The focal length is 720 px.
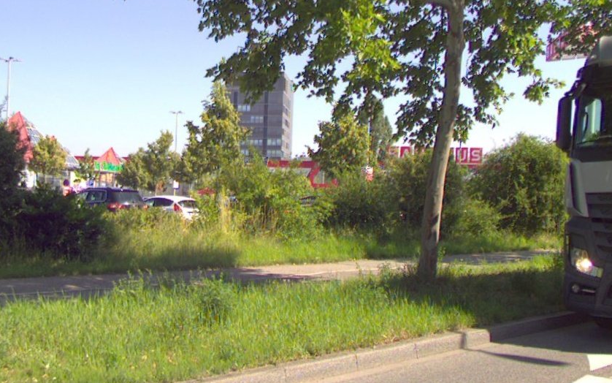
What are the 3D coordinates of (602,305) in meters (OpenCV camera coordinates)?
(3.46, 1.32, 9.53)

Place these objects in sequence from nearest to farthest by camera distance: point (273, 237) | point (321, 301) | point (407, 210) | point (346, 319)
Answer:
point (346, 319) → point (321, 301) → point (273, 237) → point (407, 210)

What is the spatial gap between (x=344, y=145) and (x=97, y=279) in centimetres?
2226

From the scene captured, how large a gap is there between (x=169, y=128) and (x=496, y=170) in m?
24.3

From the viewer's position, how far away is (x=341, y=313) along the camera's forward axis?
800 centimetres

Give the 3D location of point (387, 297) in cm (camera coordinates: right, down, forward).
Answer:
(95, 124, 914)

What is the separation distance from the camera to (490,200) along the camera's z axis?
31.2 meters

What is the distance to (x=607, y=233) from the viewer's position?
31.0ft

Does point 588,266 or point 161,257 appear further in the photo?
point 161,257

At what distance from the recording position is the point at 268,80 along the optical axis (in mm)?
12349

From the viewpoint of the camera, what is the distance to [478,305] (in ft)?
31.3

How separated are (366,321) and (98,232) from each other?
31.0ft

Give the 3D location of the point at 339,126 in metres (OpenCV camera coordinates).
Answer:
(1.42, -2.90, 35.07)

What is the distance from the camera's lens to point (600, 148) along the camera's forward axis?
9562 mm

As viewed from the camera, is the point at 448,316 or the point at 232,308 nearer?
the point at 232,308

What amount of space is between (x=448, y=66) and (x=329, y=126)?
77.0 ft

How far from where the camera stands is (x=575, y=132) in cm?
1027

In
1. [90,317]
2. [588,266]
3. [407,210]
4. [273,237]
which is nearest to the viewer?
[90,317]

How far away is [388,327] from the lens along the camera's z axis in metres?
7.81

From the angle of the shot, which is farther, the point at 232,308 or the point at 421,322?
the point at 421,322

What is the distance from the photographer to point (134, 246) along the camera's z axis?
51.3 ft

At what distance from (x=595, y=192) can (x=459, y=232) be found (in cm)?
1745

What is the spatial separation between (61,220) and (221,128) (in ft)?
46.7
